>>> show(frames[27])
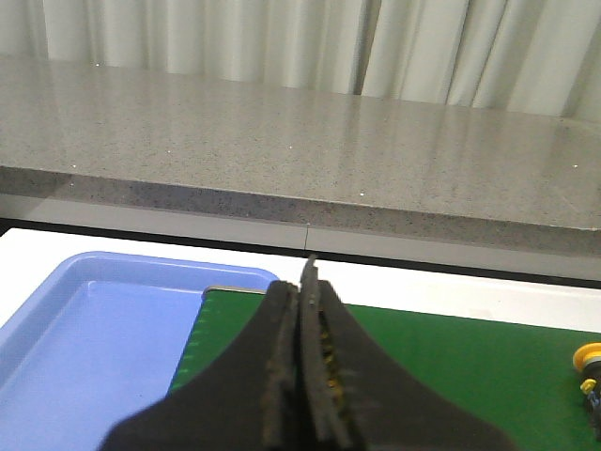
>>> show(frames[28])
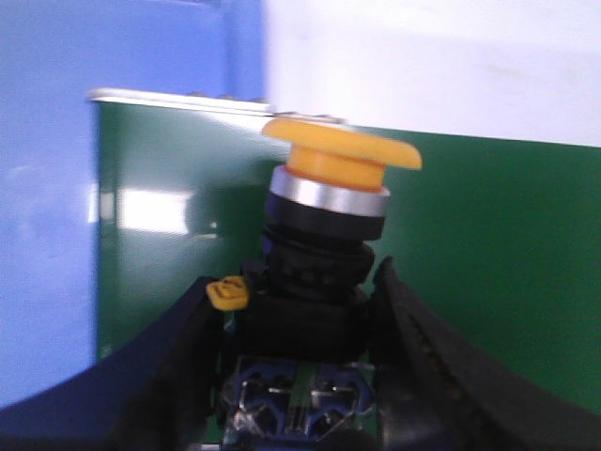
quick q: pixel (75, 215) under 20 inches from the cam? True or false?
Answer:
True.
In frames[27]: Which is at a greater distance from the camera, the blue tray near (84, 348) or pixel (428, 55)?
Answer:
Pixel (428, 55).
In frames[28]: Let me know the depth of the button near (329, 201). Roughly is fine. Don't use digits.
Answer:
Four inches.
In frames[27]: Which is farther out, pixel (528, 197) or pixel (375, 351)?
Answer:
Pixel (528, 197).
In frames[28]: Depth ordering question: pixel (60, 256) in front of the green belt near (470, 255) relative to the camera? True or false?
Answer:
False.
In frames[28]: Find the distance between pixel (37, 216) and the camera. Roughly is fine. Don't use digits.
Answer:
Ten inches.
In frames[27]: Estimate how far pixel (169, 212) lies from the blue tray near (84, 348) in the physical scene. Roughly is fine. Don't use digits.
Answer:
Nine inches.
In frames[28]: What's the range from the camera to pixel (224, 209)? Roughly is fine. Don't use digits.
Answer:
Eight inches.
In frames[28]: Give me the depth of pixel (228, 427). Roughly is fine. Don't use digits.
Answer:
Four inches.
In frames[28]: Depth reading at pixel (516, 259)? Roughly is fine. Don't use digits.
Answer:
Nine inches.
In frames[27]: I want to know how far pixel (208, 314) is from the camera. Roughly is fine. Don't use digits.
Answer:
Seventeen inches.
